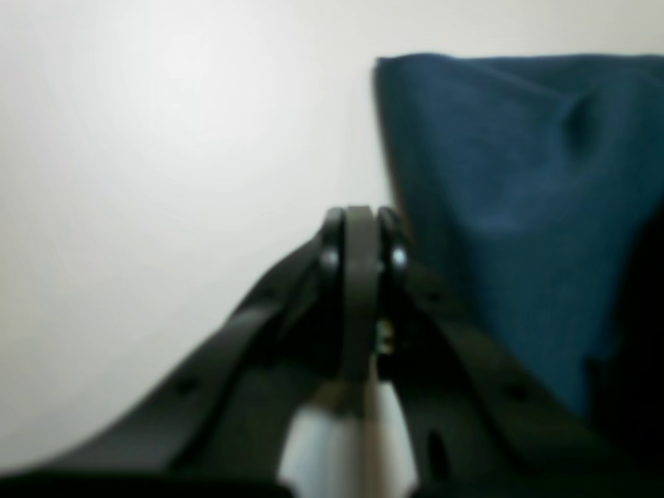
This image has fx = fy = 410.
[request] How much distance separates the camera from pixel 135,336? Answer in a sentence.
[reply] As far as I can tell, pixel 135,336 is 0.099 metres from the camera.
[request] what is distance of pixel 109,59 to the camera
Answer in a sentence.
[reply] The camera's distance to pixel 109,59 comes out to 0.105 metres.
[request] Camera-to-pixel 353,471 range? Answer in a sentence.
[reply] The depth of pixel 353,471 is 0.111 metres.
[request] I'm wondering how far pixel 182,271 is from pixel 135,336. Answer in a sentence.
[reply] Pixel 135,336 and pixel 182,271 sit about 0.019 metres from each other.
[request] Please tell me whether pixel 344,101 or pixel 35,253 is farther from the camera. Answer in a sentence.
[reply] Depth comparison of pixel 344,101 and pixel 35,253: the farther is pixel 344,101.
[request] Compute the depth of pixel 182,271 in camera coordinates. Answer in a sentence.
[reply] Pixel 182,271 sits 0.104 metres from the camera.
